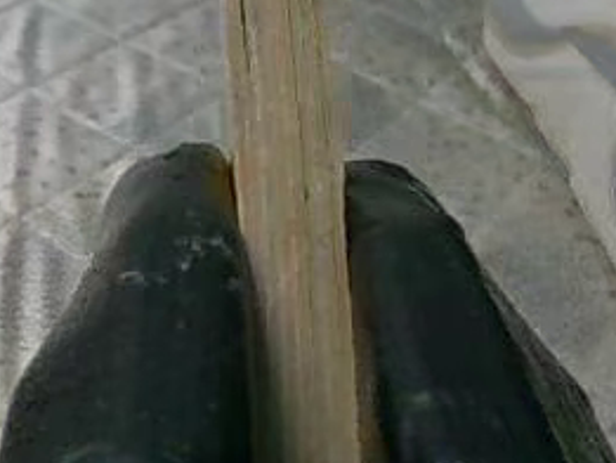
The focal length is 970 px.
Please tell me the depth of the spot at pixel [204, 34] as seen from the camera. [cm]
73.1 centimeters
how far apart the spot at pixel [374, 64] and the spot at pixel [291, 216]
[cm]
67.6 centimeters
What depth does the camera see the spot at pixel [482, 57] at? [cm]
76.4 centimeters
